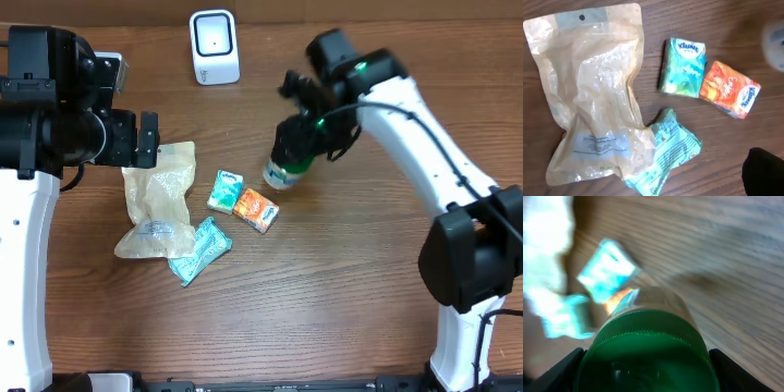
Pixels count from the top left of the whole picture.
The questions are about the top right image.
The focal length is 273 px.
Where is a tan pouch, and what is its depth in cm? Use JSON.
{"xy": [592, 100], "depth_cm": 33.0}
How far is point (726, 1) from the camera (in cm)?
39.7
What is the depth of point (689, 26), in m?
0.392
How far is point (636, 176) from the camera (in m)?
0.356
